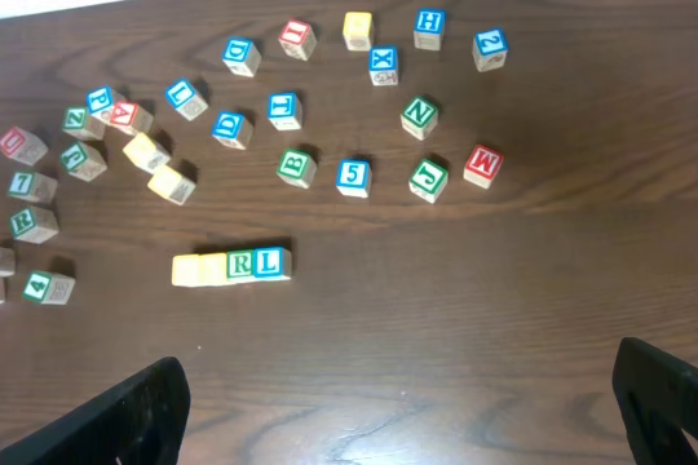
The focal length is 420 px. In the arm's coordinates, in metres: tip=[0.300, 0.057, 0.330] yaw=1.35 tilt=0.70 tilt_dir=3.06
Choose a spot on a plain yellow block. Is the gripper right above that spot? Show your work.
Plain yellow block: at (213, 262)
Where the gripper would land: (429, 354)
Offset right in the image ≈ -0.221 m
Offset up in the image ≈ 0.090 m
Image right, in the arm's axes = (cos(yaw), sin(yaw)) = (cos(1.35), sin(1.35)) = (0.219, 0.976)
Image up, in the arm's axes = (-sin(yaw), cos(yaw)) = (-0.976, 0.219)
Move = offset right × image right + offset up × image up = -0.221 × (0.219, 0.976) + 0.090 × (-0.976, 0.219) = (-0.136, -0.196) m
New position = tip + move = (0.300, 0.057) + (-0.136, -0.196) = (0.164, -0.139) m
Length of the move = √((-0.136)² + (-0.196)²) = 0.239 m
Lined up (within 0.02 m)? 0.239 ≥ 0.02, so no
